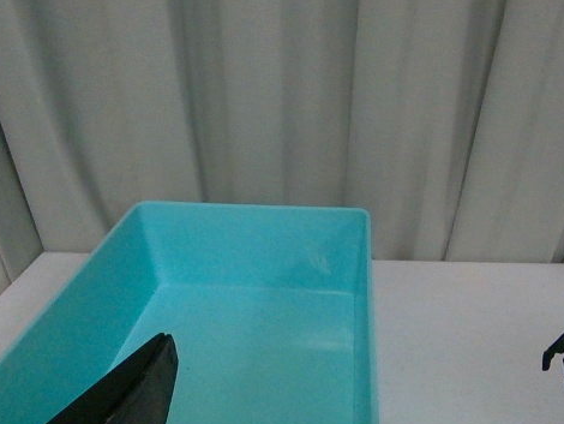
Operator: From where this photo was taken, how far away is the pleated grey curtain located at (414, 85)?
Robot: Approx. 45.8 cm.
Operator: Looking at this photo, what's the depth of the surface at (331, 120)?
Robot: Approx. 49.5 cm.
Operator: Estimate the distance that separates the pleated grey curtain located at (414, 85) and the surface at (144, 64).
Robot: Approx. 25.9 cm.
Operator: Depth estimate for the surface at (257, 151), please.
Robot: Approx. 51.9 cm.
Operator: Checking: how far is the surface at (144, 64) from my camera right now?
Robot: Approx. 47.4 cm.
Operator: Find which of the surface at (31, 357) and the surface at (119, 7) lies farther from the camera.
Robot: The surface at (119, 7).
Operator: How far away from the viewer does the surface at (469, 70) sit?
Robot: Approx. 45.1 cm.
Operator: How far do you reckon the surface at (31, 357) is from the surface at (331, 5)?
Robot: Approx. 37.4 cm.
